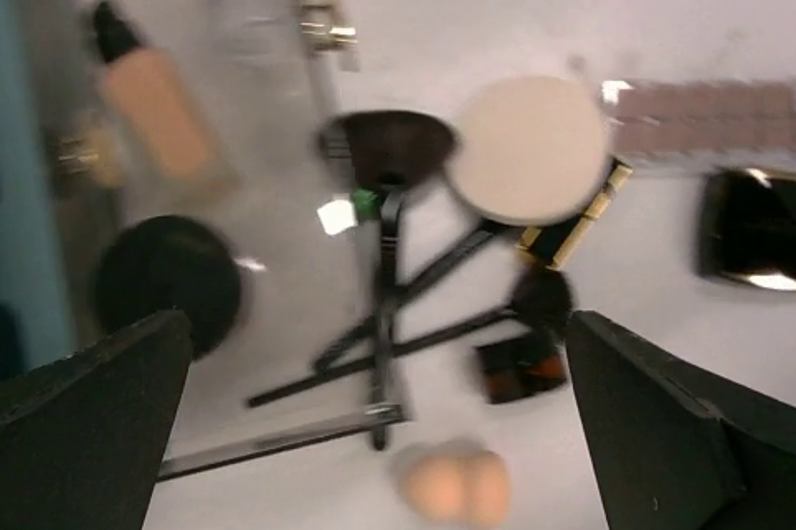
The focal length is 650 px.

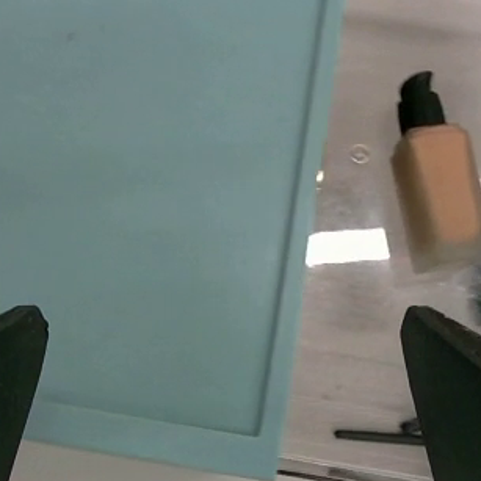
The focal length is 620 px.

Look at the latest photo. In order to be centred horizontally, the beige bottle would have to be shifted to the left.
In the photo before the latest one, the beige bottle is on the left.
